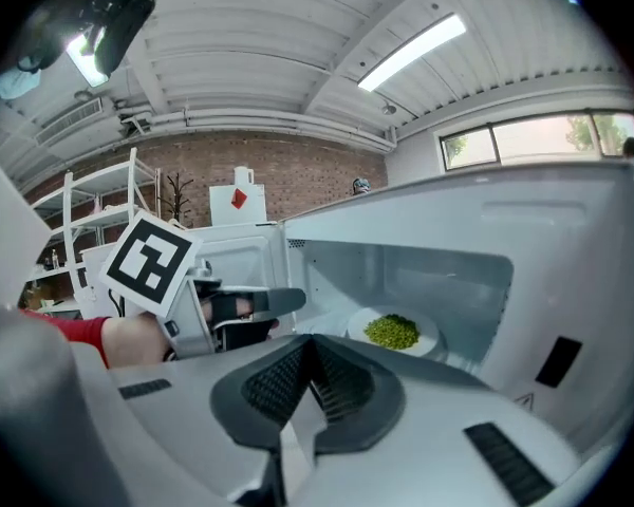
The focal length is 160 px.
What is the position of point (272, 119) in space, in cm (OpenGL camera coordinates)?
(-53.0, 160.7, -154.3)

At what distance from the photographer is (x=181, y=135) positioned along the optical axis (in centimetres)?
131.8

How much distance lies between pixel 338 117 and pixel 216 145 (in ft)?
6.052

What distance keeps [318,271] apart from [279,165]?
206.9 cm

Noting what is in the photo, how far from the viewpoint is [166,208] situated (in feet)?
4.483

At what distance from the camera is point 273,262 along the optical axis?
270 millimetres

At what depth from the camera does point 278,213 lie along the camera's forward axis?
2.003m

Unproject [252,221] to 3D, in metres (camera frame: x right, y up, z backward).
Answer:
(-0.594, 0.296, -1.383)

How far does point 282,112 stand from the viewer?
4.824 ft

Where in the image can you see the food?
[392, 331]

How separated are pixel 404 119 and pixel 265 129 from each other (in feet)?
7.331

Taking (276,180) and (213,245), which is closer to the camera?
(213,245)

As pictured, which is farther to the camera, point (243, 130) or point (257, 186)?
point (243, 130)

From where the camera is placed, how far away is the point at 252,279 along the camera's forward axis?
0.256 metres

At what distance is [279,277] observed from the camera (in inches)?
10.98

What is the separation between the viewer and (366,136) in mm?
2071

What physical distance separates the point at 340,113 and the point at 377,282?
105.51 inches

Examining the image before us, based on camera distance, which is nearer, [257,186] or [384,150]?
[257,186]
